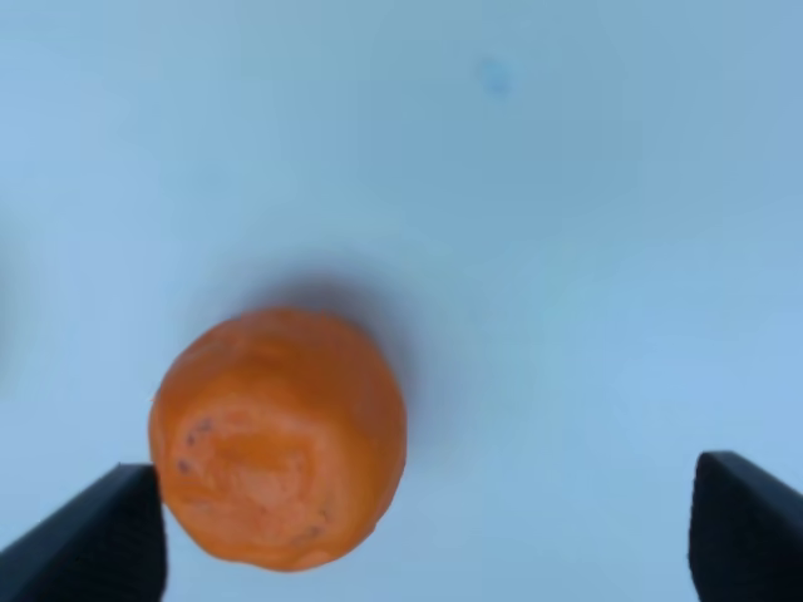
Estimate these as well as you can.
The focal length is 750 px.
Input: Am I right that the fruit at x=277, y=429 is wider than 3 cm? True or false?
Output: True.
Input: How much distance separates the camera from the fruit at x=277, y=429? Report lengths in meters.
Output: It's about 0.179 m away.
